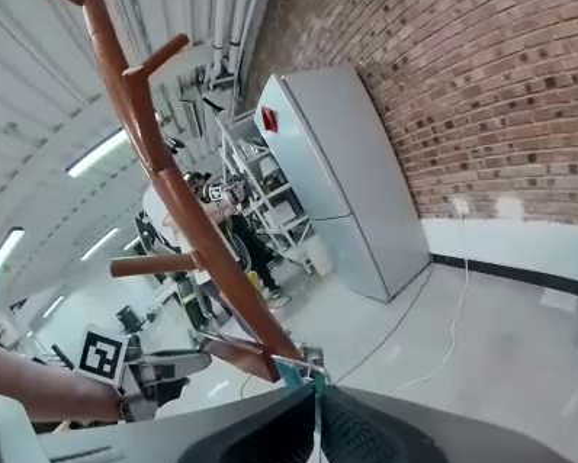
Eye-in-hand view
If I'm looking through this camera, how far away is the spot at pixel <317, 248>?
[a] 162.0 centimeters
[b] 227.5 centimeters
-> [b] 227.5 centimeters
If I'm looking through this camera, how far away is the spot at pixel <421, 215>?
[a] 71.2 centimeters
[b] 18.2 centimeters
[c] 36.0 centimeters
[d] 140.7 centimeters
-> [d] 140.7 centimeters
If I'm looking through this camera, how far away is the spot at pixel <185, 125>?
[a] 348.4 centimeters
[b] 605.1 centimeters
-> [a] 348.4 centimeters
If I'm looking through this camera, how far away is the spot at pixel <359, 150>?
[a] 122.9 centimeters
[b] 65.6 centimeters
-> [a] 122.9 centimeters
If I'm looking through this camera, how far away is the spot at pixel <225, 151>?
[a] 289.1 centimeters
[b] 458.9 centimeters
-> [a] 289.1 centimeters
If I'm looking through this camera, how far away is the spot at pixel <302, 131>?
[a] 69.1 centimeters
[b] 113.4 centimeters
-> [b] 113.4 centimeters
